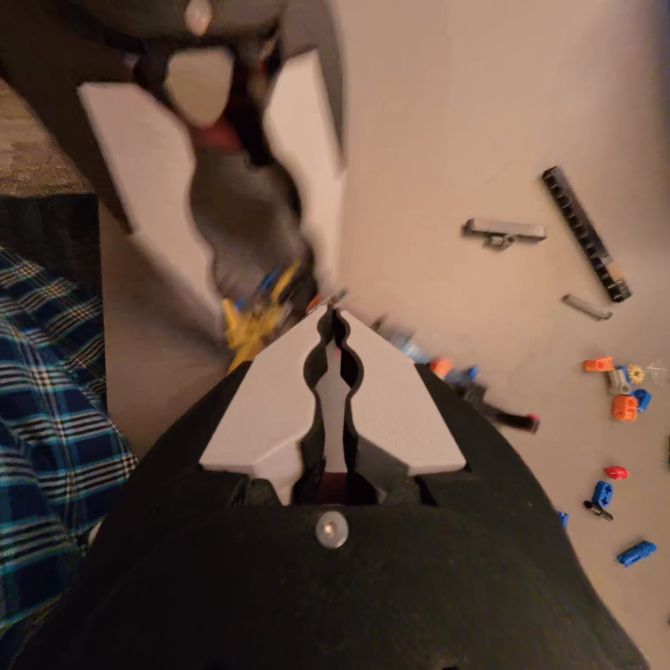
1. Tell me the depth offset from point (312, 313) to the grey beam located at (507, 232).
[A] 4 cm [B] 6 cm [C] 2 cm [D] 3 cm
[B]
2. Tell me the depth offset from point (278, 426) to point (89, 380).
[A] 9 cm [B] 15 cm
[A]
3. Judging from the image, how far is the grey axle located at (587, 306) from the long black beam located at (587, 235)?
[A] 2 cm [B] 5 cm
[B]
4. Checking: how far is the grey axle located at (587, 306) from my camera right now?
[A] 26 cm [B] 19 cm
[B]
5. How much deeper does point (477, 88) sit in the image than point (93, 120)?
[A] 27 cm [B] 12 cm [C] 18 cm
[B]
